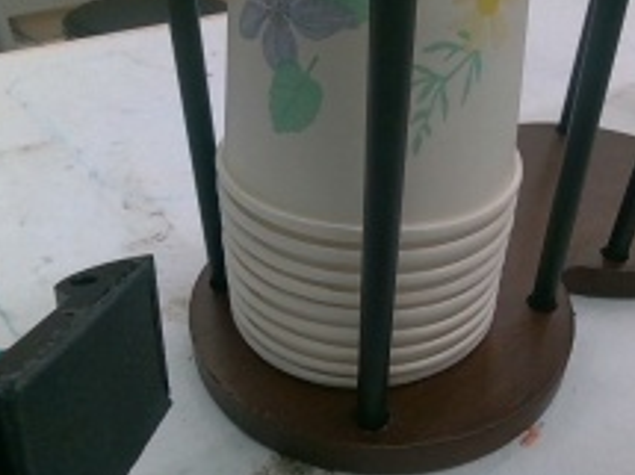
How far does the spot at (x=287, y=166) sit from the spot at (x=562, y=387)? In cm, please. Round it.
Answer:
10 cm
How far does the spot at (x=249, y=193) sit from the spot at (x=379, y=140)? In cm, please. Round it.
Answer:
4 cm
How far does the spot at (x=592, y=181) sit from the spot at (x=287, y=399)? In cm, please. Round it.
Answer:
15 cm
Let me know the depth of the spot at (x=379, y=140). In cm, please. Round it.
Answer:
10 cm
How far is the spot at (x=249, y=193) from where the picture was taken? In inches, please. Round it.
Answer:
5 in
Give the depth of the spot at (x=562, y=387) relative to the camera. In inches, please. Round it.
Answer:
6 in
